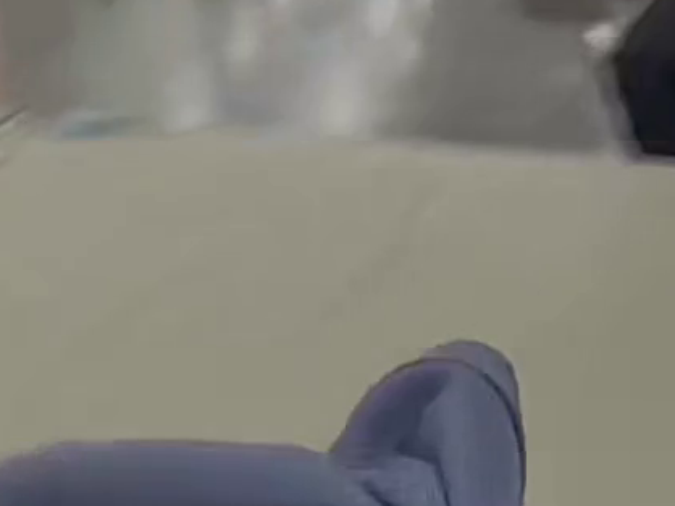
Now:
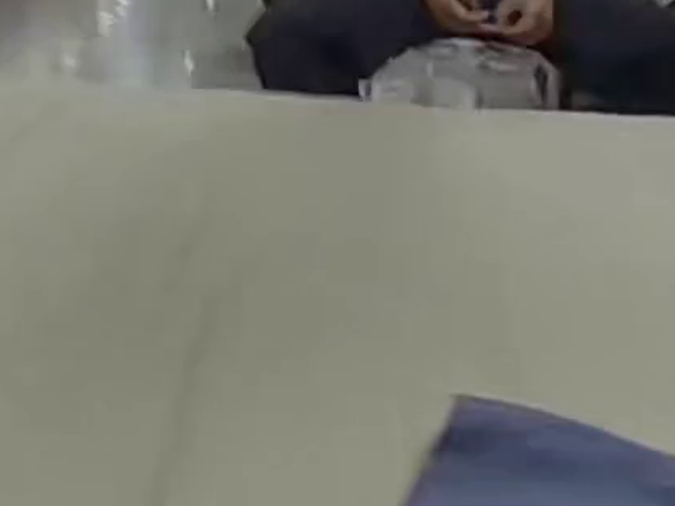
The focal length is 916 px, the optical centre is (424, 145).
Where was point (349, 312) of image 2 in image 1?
out of view
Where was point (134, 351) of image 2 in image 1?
out of view
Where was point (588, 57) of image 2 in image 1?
out of view
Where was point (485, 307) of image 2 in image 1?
out of view
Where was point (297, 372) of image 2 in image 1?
out of view
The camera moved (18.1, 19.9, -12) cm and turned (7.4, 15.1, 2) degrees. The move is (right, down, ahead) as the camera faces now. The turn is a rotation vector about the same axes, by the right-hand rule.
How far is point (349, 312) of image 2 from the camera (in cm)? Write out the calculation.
Same point in image 1: out of view, so can't triangulate
Estimated depth: about 59.0 cm
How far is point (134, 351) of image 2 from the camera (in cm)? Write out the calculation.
Same point in image 1: out of view, so can't triangulate
Estimated depth: about 51.2 cm
